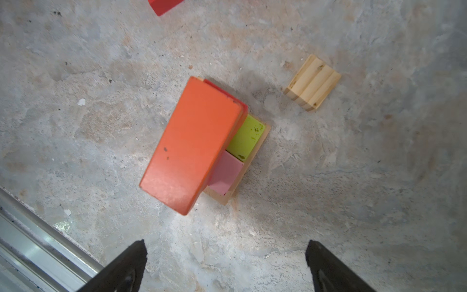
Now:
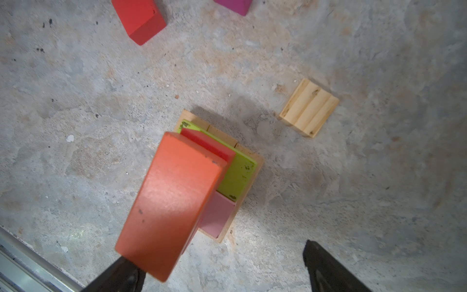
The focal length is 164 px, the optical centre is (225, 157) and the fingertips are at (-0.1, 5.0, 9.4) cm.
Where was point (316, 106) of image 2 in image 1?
[320, 80]
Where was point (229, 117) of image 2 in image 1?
[239, 89]
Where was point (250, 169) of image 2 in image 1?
[259, 131]
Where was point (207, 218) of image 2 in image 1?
[215, 175]
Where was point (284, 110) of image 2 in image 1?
[291, 82]
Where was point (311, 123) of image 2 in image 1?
[315, 96]
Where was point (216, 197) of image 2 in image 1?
[226, 156]
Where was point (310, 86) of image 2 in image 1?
[316, 61]
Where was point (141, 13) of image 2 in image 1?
out of view
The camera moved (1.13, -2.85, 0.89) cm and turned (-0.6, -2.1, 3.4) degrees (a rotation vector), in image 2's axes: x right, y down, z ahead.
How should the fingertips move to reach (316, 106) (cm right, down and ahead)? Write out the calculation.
Match in image 1: (320, 80)
Lens distortion: small
Corrected for the turn = (320, 80) rotated by (0.6, 2.1, -3.4) degrees = (324, 70)
Shift in y = 70 - 106 = -36 px
Pixels from centre = 70 - 157 = -87 px
Depth = (focal length · move down - pixels from centre · move ahead) / shift = (164 · (-2.85) - (-87) · 0.89) / (-36) = (-467.4 - (-77.43)) / (-36) = -389.97 / (-36) = 10.8 cm
Right of the camera ≈ 6.1 cm
Down from the camera ≈ -3.1 cm
Offset = (right, down, depth) - fingertips = (6.1, -3.1, 10.8) - (-0.1, 5.0, 9.4) = (6.2, -8.1, 1.4) cm
If I closed now, would that point be between the fingertips? no
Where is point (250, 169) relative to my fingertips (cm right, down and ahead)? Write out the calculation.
Match in image 1: (259, 131)
Lens distortion: small
Corrected for the turn = (259, 131) rotated by (0.6, 2.1, -3.4) degrees = (264, 127)
Shift in y = 127 - 169 = -42 px
Pixels from centre = 127 - 157 = -30 px
Depth = (focal length · move down - pixels from centre · move ahead) / shift = (164 · (-2.85) - (-30) · 0.89) / (-42) = (-467.4 - (-26.7)) / (-42) = -440.7 / (-42) = 10.5 cm
Right of the camera = (x - centre x) · depth / focal length = (250 - 225) · 10.5 / 164 = 1.6 cm
Down from the camera = (y - centre y) · depth / focal length = (169 - 157) · 10.5 / 164 = 0.8 cm
Offset = (right, down, depth) - fingertips = (1.6, 0.8, 10.5) - (-0.1, 5.0, 9.4) = (1.7, -4.2, 1.1) cm
If I closed now, would that point be between the fingertips? no
